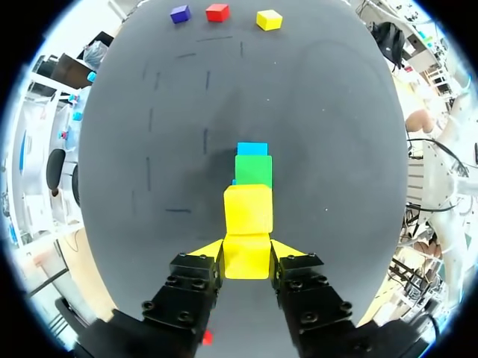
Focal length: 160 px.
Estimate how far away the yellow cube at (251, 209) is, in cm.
10.2
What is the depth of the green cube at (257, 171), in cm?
13.0
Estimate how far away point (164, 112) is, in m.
0.180
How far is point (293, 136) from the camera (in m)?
0.184
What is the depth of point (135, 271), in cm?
19.4
